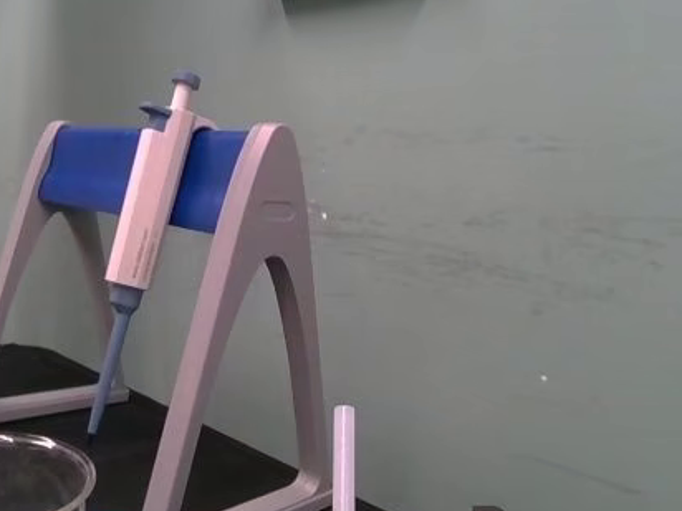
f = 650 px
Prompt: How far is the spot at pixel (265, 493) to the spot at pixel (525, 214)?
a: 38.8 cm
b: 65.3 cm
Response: a

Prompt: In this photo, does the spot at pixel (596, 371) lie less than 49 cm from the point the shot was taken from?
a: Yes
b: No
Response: b

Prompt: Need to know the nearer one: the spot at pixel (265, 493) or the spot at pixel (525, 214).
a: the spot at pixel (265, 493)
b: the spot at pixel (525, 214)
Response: a

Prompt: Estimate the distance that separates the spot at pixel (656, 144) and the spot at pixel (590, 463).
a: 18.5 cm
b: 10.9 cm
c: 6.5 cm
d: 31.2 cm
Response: d

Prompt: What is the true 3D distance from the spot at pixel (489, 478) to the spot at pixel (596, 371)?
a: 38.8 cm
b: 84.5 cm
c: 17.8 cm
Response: c

